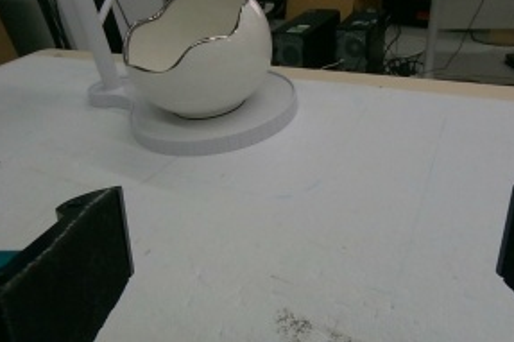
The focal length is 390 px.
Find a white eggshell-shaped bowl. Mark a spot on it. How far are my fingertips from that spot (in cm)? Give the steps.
Where the fingertips would meet: pixel (302, 208), depth: about 11.2 cm
White eggshell-shaped bowl: pixel (197, 51), depth: about 29.5 cm
Forward = object depth - fingertip depth = 29.5 - 11.2 = 18.3 cm
Right of the fingertips: about -6.5 cm
Down from the fingertips: about -10.9 cm
Total distance = sqrt(forward^2 + right^2 + down^2) = sqrt(18.3^2 + (-6.5)^2 + (-10.9)^2) = 22.3 cm
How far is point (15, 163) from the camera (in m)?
0.359
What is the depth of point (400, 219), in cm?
24.7
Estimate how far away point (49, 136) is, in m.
0.395
